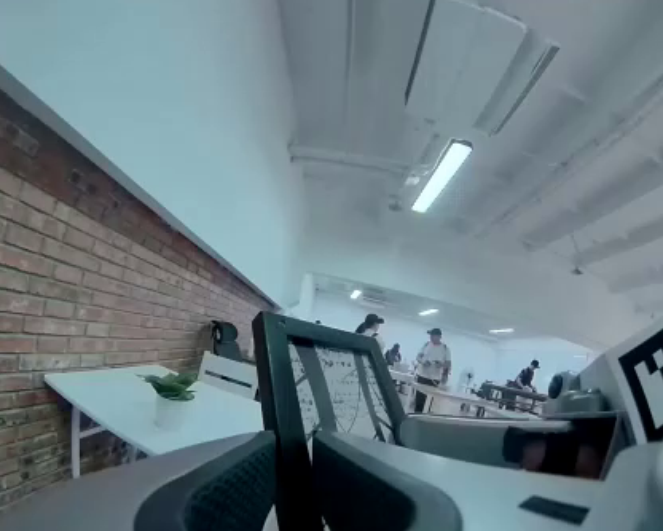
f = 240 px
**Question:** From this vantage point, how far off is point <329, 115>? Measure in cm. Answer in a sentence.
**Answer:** Point <329, 115> appears at a camera distance of 223 centimeters.

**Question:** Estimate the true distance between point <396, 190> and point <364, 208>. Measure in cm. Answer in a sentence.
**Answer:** A string stretched from point <396, 190> to point <364, 208> would measure 70 centimeters.

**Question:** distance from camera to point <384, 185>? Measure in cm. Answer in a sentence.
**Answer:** Point <384, 185> is at a depth of 299 centimeters.

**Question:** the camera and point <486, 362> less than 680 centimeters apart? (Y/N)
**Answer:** Y

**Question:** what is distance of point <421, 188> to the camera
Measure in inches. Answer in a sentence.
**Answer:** Point <421, 188> sits 104 inches from the camera.

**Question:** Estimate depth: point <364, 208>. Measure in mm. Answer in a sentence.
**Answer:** In camera coordinates, point <364, 208> has a depth of 3637 millimeters.

